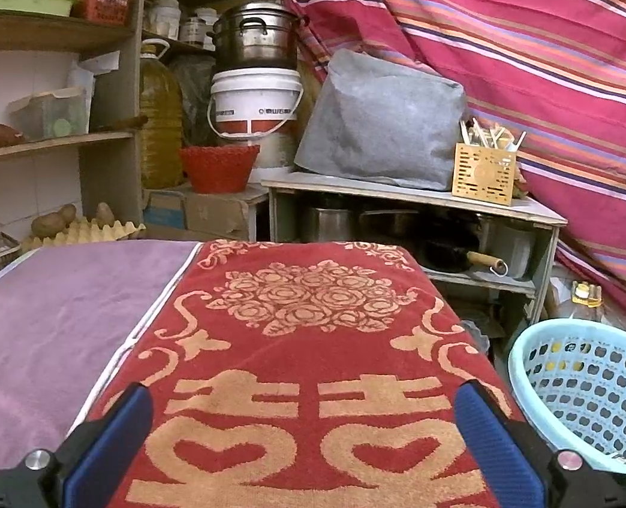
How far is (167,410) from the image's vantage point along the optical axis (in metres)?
0.239

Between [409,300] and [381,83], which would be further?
[381,83]

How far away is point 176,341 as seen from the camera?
330mm

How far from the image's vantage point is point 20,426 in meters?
0.191

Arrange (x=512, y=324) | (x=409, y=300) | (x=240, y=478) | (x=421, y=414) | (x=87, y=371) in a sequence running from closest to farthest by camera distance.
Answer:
1. (x=240, y=478)
2. (x=421, y=414)
3. (x=87, y=371)
4. (x=409, y=300)
5. (x=512, y=324)

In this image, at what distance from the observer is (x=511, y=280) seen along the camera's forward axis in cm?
84.7

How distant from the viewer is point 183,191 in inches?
37.21

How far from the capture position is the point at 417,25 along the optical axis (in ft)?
3.345

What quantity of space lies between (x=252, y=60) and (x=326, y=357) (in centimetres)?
100.0

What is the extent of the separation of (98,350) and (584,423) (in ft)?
1.856

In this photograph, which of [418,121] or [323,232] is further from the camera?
[323,232]

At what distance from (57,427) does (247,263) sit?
36.0 cm

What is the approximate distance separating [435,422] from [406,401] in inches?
1.22

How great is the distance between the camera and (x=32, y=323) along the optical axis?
33.4 centimetres

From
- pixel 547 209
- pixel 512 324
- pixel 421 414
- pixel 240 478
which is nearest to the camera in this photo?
pixel 240 478

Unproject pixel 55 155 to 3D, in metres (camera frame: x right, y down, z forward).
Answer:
(-0.752, -0.303, 0.867)

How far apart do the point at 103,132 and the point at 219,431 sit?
2.712ft

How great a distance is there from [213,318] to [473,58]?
1.101 m

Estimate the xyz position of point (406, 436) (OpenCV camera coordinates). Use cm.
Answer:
(6.5, 12.3, 22.3)

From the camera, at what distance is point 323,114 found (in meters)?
1.042

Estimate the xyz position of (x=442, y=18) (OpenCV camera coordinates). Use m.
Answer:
(0.419, -0.760, 0.958)

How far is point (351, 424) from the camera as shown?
0.236m

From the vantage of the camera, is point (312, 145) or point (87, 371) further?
point (312, 145)
